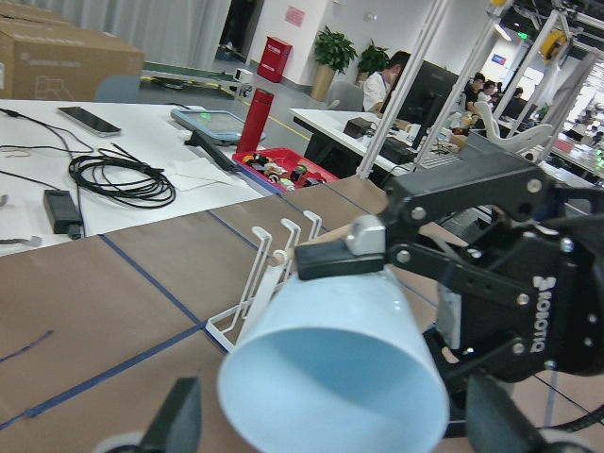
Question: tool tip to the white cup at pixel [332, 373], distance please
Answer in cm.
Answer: approx. 4 cm

